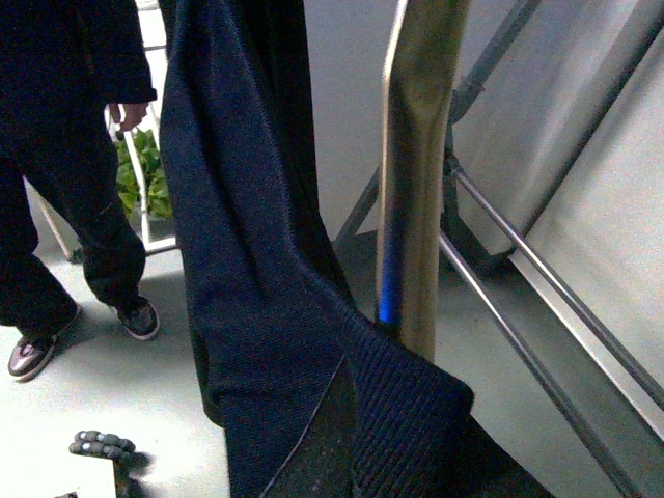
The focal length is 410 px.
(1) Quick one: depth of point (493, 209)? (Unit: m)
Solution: 0.984
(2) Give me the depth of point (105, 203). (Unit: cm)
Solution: 92.0
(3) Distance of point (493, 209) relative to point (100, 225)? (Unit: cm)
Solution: 92.1
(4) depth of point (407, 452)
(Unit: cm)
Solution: 6.1
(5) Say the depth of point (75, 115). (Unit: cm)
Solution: 73.0
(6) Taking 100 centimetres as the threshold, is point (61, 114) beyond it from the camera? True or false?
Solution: False.
